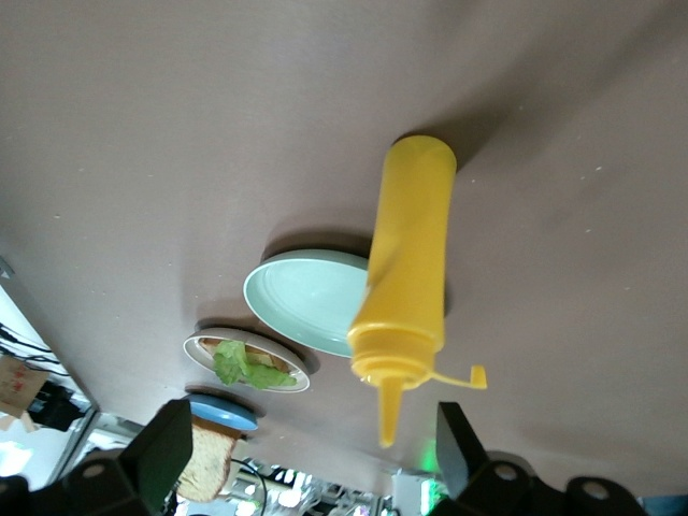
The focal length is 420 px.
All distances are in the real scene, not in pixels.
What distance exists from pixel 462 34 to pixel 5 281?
2.492ft

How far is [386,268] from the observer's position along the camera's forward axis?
0.669 feet

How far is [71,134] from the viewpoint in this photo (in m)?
0.334

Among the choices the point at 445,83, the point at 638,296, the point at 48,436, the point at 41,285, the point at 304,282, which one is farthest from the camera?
the point at 48,436

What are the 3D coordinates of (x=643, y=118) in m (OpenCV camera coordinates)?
(0.157, -0.075, 0.218)

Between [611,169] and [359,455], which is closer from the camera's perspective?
[611,169]

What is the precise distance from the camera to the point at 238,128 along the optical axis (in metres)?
0.289

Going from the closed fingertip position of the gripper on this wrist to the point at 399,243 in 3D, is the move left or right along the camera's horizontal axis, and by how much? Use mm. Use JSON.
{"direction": "right", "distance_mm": 37}

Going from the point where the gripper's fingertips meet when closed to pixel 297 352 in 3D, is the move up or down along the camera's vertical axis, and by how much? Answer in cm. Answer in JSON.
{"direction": "down", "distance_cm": 7.3}

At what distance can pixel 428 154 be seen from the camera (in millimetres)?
247

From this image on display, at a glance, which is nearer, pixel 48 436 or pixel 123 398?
pixel 123 398

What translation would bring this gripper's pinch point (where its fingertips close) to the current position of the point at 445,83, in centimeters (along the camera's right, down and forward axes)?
(6.5, -15.7, 6.5)

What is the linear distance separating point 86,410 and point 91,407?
0.028 meters

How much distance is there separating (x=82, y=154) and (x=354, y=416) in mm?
649

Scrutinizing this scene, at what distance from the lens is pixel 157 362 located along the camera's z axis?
0.836 metres

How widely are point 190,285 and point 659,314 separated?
1.580ft

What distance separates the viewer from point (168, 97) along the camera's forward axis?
0.281 m

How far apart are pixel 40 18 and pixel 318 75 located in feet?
0.582

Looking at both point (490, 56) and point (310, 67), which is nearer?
point (490, 56)

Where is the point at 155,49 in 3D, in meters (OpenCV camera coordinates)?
(-0.118, -0.129, 0.254)

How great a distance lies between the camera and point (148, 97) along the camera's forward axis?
0.934ft

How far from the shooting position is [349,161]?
11.43 inches

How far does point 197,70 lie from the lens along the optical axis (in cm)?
25.9

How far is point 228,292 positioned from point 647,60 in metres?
0.438

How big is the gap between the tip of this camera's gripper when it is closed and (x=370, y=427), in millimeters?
741

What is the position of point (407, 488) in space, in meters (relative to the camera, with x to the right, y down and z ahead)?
(0.165, 0.616, 1.112)

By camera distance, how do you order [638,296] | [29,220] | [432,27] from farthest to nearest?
[29,220] > [638,296] > [432,27]
